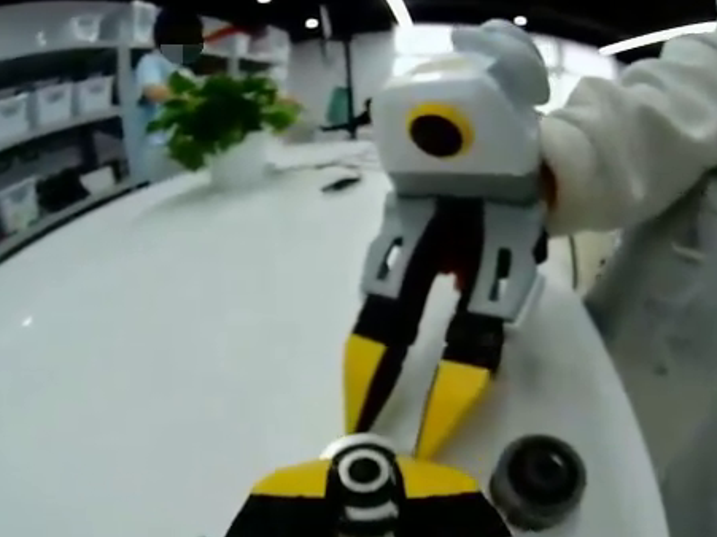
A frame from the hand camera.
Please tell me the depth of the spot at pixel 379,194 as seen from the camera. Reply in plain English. The distance between the lens and the spot at pixel 379,194 is 58.5 cm.
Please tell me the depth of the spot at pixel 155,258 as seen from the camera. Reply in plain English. The distance between the lens and the spot at pixel 155,258 is 38.7 cm.
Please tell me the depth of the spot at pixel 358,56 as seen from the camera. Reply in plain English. The distance between the lens and the spot at pixel 358,56 is 457.2 cm.
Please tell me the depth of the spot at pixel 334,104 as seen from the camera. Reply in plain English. The distance between the lens and the spot at pixel 334,104 is 191.8 cm.
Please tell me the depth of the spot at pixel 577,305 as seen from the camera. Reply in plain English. The distance between the lens and the spot at pixel 577,305 is 24.5 cm.
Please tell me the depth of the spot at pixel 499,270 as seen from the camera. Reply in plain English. The distance between the lens and the spot at pixel 499,270 is 14.3 cm.
